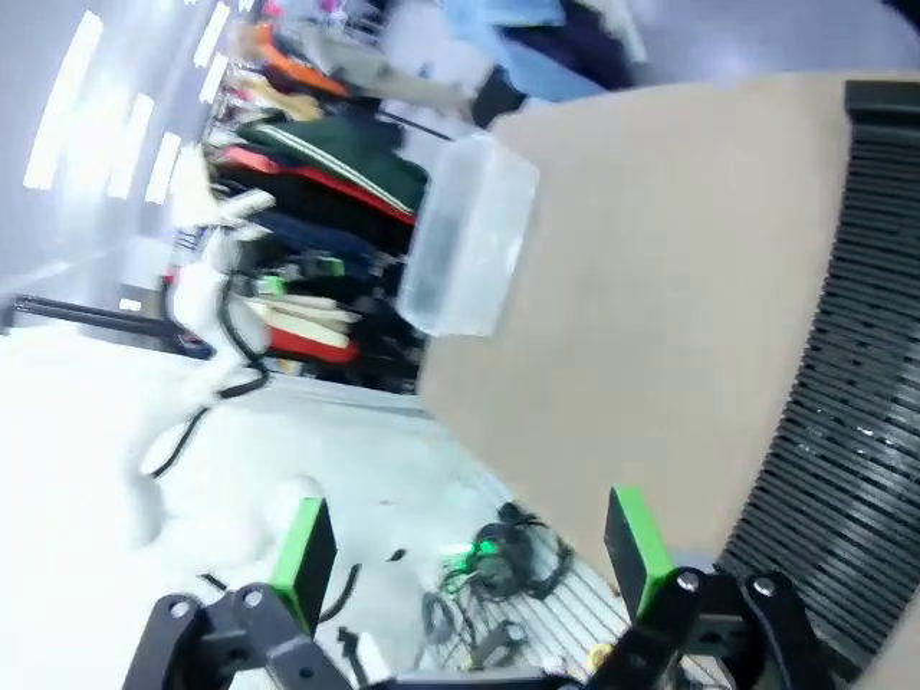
Prompt: What's the distance to the tub at (x=467, y=253) from the camera position? Give it in cm.
Response: 75.3

Prompt: Can you tell how far the rack at (x=847, y=419) is from the camera? Give it in cm.
Response: 32.2

Prompt: What does the tub at (x=467, y=253) measure lengthwise? Give it in cm.
Response: 30.7

